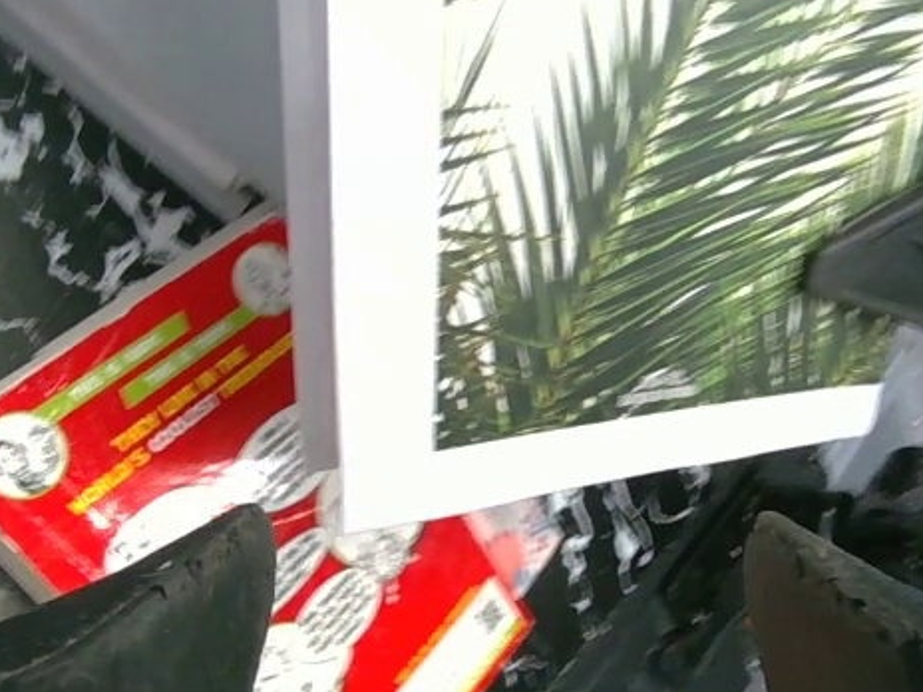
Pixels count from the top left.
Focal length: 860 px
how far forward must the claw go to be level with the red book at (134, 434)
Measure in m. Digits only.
0.074

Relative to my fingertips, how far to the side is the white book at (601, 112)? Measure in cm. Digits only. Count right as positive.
2.0

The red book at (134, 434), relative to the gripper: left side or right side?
left

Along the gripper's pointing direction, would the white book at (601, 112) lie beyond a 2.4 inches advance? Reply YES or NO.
YES

